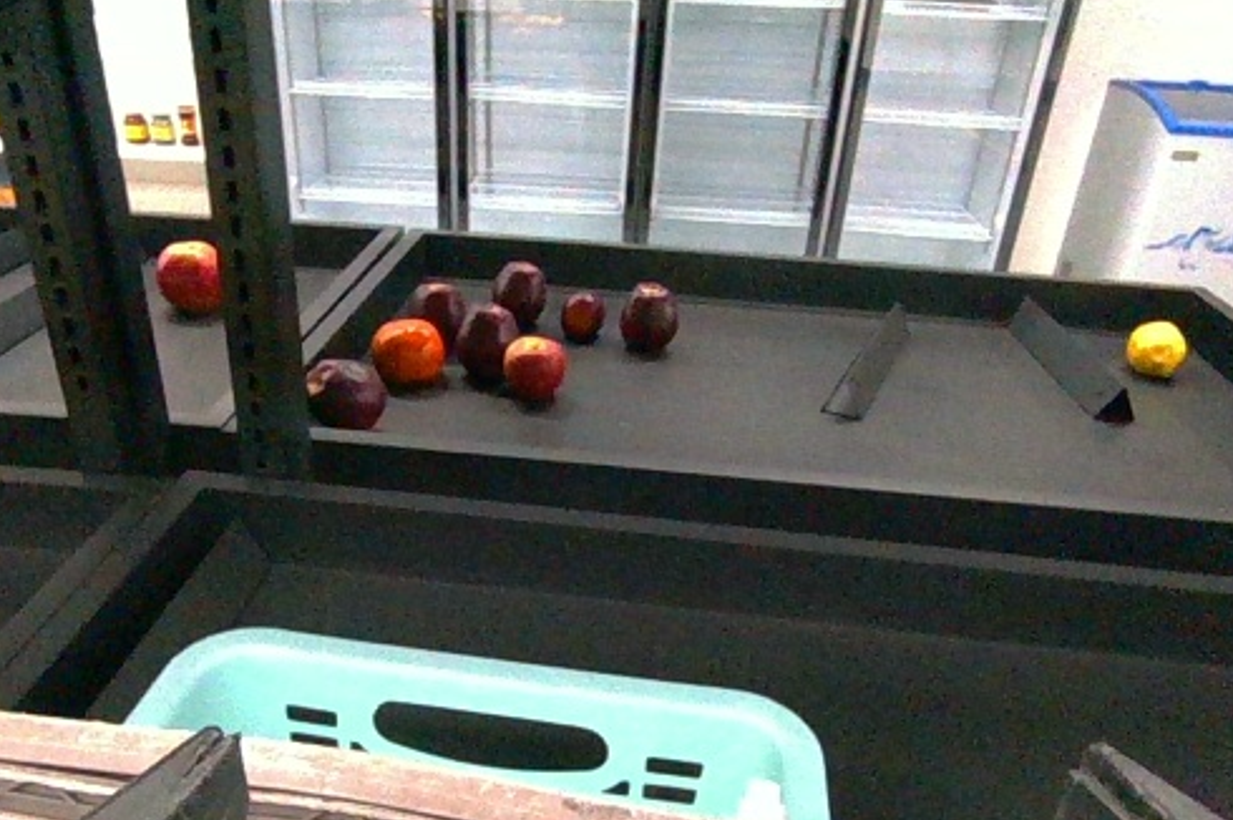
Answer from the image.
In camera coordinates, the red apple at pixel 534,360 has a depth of 1184 mm.
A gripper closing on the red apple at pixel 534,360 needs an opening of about 72 mm.
